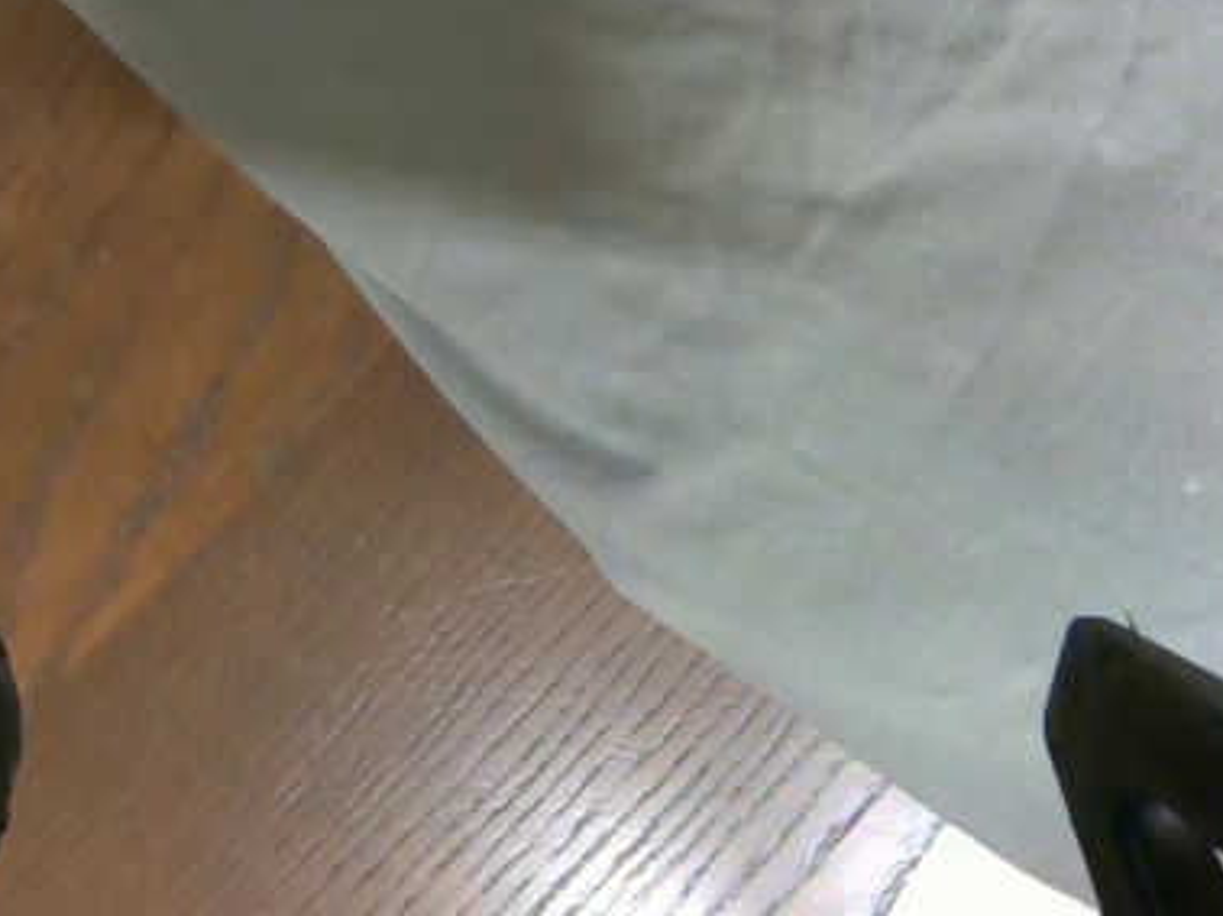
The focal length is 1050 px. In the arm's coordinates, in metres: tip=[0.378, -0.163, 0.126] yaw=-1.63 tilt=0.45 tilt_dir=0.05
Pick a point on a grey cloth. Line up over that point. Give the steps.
Grey cloth: pixel (904, 124)
Going straight down, the gripper lands at: (557, 523)
Gap right in the image ≈ 0.062 m
Gap up in the image ≈ 0.073 m
Image right, in the arm's axes = (cos(yaw), sin(yaw)) = (cos(-1.63), sin(-1.63)) = (-0.059, -0.998)
Image up, in the arm's axes = (-sin(yaw), cos(yaw)) = (0.998, -0.059)
Move = gap right × image right + gap up × image up = 0.062 × (-0.059, -0.998) + 0.073 × (0.998, -0.059) = (0.069, -0.066) m
New position = tip + move = (0.378, -0.163) + (0.069, -0.066) = (0.447, -0.229) m
Distance to move = √(0.069² + (-0.066)²) = 0.095 m
Lined up to begin with (within 0.02 m)? 0.095 ≥ 0.02, so no
